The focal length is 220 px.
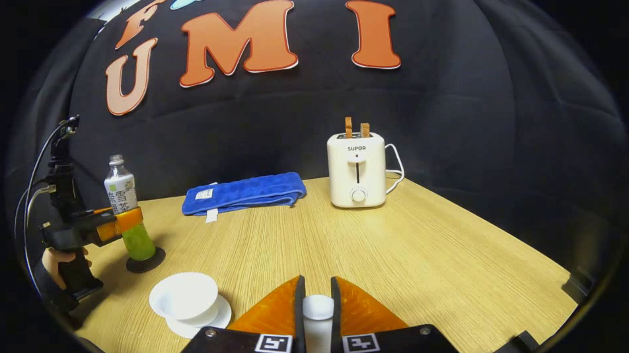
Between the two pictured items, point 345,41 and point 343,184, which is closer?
point 343,184

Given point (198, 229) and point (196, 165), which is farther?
point (196, 165)

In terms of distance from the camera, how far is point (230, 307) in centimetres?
18.4

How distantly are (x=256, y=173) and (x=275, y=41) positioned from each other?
50.8 cm

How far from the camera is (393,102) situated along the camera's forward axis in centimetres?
63.7

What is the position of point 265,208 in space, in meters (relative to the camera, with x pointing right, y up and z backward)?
(-0.130, -0.096, -0.542)

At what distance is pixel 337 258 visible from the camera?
29.5cm

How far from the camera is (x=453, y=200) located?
0.67m

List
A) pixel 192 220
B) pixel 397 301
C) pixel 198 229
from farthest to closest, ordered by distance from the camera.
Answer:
pixel 192 220, pixel 198 229, pixel 397 301

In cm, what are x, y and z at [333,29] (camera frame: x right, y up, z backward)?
(6.0, 54.4, -52.8)

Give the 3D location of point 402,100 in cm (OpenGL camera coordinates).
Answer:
(29.7, 29.5, -63.4)

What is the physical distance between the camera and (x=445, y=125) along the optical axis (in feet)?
2.05

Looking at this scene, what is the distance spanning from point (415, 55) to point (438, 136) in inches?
13.42

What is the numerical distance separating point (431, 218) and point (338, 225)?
192mm

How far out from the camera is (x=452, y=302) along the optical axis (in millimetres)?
161

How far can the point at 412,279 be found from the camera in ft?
0.72

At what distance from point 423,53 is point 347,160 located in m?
0.57

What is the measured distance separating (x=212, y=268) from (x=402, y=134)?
0.70 m

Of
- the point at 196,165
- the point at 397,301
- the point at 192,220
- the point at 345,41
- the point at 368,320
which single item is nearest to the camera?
the point at 368,320

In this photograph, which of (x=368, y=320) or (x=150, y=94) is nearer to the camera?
(x=368, y=320)

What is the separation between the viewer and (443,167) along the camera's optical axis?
666 mm

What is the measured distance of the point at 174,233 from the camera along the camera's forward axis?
0.41m

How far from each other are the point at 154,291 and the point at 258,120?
0.60 meters
